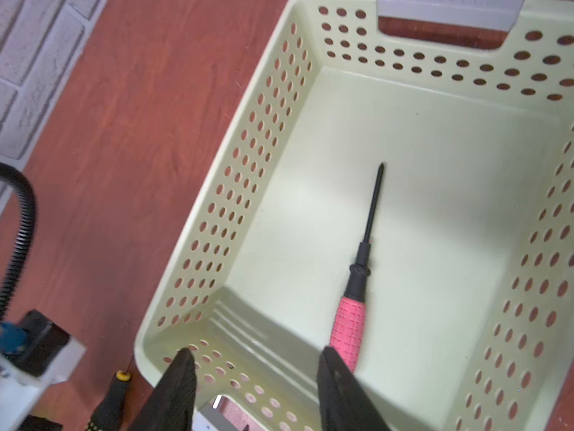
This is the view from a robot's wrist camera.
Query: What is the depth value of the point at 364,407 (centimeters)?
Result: Estimated at 7.3 centimeters.
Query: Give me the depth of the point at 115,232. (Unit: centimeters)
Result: The camera is 34.1 centimeters from the point at 115,232.
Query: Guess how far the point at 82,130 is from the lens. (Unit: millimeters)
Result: 391 millimeters, roughly.
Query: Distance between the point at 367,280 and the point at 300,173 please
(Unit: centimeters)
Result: roughly 10.3 centimeters
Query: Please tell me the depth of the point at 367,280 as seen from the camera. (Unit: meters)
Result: Close to 0.240 meters.
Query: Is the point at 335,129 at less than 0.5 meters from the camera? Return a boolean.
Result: True
